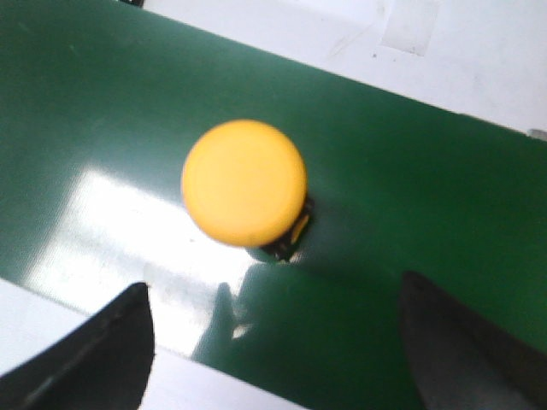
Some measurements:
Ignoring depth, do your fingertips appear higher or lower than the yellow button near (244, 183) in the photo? Lower.
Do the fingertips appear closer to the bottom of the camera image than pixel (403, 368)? No.
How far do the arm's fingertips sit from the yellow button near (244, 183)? 3.7 centimetres.
